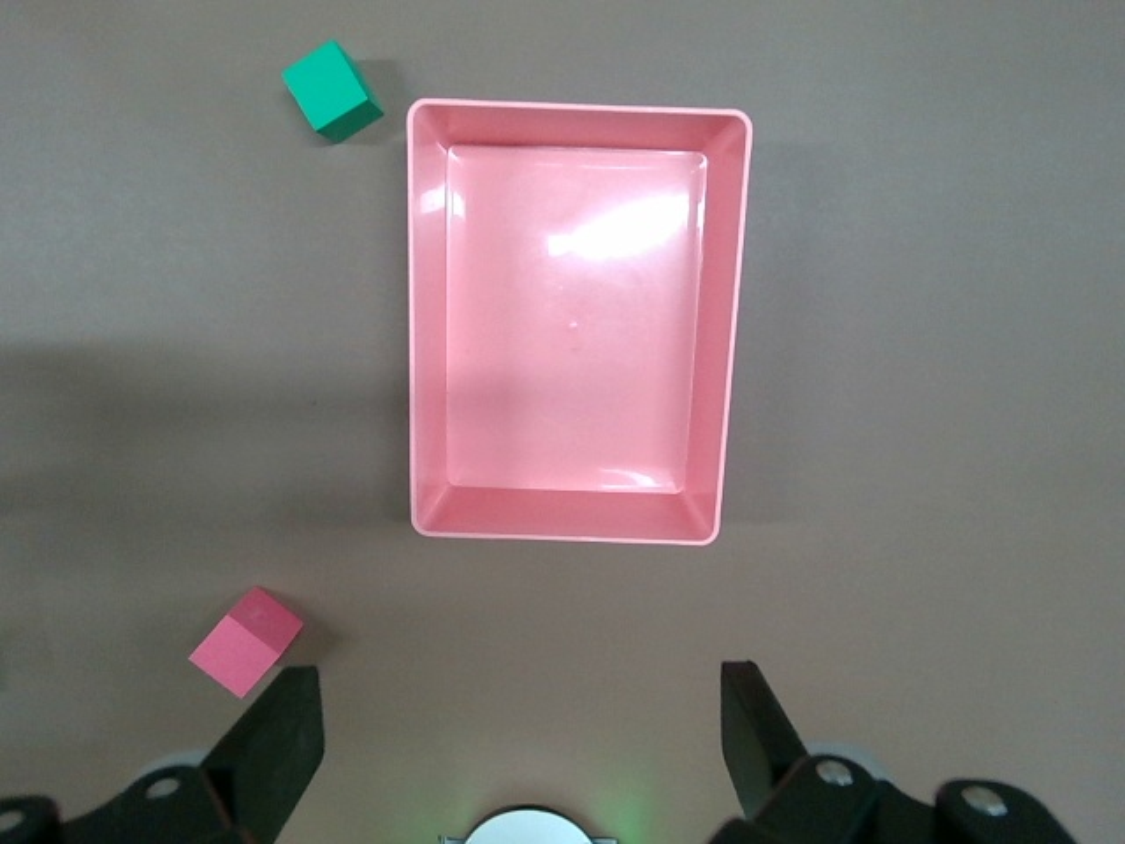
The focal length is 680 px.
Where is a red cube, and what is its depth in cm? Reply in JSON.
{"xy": [246, 642], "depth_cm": 60.0}
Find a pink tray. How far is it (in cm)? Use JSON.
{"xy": [725, 334], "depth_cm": 51.6}
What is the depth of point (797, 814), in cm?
9.4
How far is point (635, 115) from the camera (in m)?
0.484
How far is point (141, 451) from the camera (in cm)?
62.5
